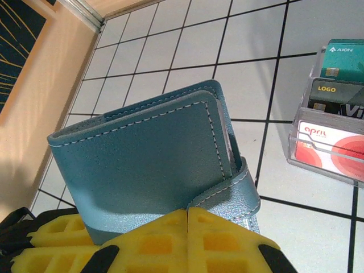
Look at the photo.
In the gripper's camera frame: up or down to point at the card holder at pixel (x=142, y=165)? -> Move the hand up.
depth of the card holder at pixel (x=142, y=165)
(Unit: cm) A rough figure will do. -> It's roughly 8 centimetres from the lens.
